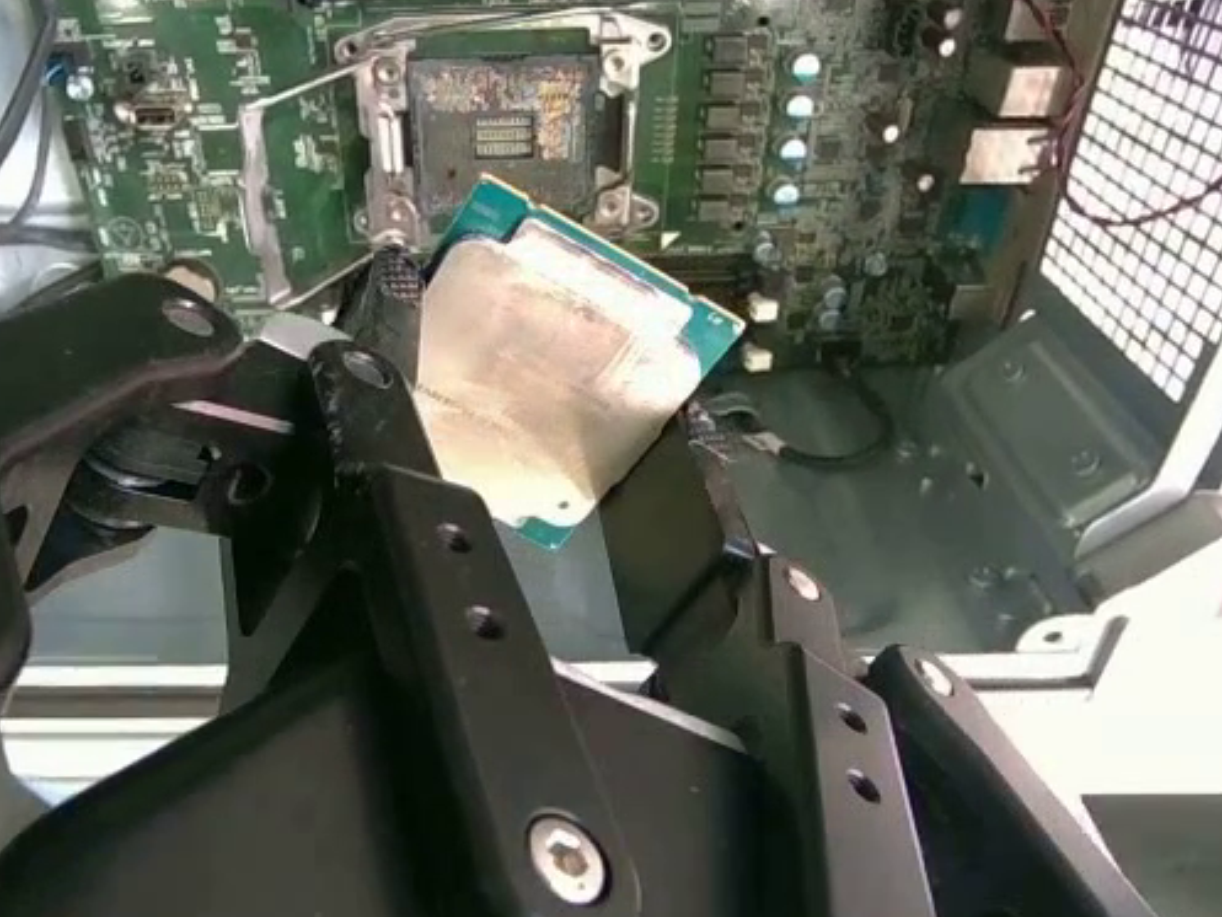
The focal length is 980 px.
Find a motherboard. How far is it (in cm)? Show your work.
Position in the image: (775, 70)
Opposite edges: (65, 110), (1065, 110)
Span in the image = 1065 - 65 = 1000 px
True span: about 30.4 cm
Depth = focal length * true span / span in the image = 980 * 30.4 / 1000 = 29.8 cm
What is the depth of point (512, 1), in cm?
29.0
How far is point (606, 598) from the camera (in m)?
0.272
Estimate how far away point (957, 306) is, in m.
0.319
